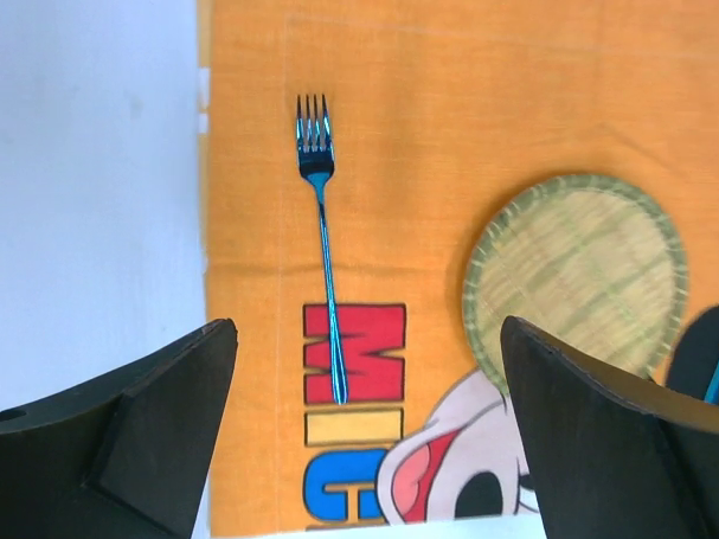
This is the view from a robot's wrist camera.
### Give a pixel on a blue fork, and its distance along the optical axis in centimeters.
(x=323, y=258), 32.3 centimetres

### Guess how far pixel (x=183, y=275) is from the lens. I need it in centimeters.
approx. 31.2 centimetres

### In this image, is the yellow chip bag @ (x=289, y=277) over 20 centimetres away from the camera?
not in frame

